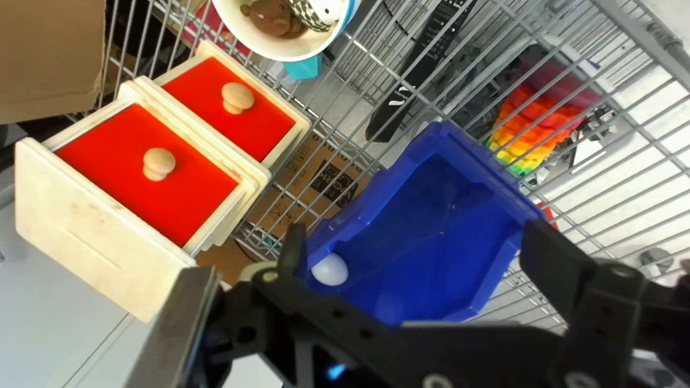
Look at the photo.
Is it the case that the blue container near x=442, y=232 is closer to the camera than point x=401, y=367? (yes/no)
=> No.
Point x=401, y=367 to the blue container near x=442, y=232, how far? No need to be exact. Spell it out.
=> Thirty-nine centimetres.
What depth does the camera see point x=87, y=157 at? No need to be exact. Spell it out.
=> Thirty centimetres.
Next: point x=361, y=343 or point x=326, y=34, which is closer to the camera?
=> Point x=361, y=343.
Checking: how far is point x=71, y=132 from my camera right now? No need to be exact. Spell it out.
=> Thirty centimetres.
Let me know the depth of point x=413, y=292. No need to be exact. Spell it out.
=> Forty-three centimetres.
